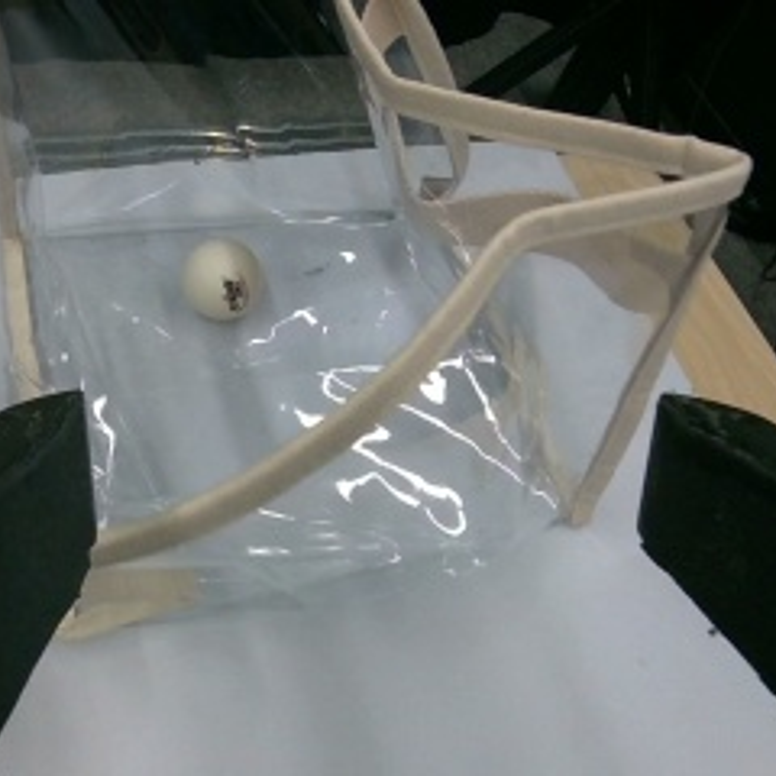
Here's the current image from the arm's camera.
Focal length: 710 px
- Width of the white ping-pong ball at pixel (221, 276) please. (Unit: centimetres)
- about 4.1 cm
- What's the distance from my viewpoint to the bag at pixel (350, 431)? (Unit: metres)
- about 0.135 m
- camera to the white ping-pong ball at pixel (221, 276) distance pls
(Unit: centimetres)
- about 37.5 cm
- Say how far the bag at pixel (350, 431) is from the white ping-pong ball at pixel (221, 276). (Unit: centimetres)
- about 25.5 cm
